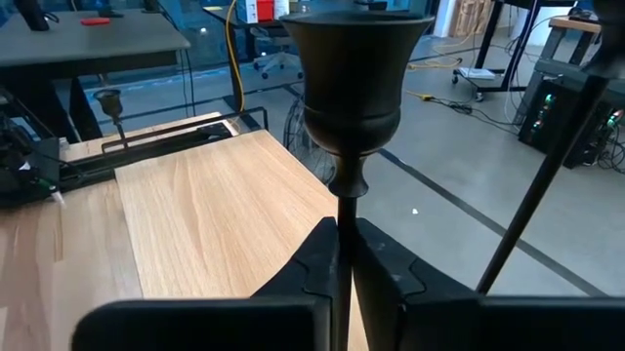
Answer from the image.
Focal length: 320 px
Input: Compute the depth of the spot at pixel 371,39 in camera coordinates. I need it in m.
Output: Depth: 0.074 meters.
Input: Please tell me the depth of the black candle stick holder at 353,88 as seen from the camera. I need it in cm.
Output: It's 8.1 centimeters away.
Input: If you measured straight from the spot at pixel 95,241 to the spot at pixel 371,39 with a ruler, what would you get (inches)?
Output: It comes to 18.7 inches.
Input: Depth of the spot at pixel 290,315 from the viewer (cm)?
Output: The spot at pixel 290,315 sits about 3.5 centimeters away.
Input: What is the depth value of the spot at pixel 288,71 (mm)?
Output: Its depth is about 2912 millimeters.
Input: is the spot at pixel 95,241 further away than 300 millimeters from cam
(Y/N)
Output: Y
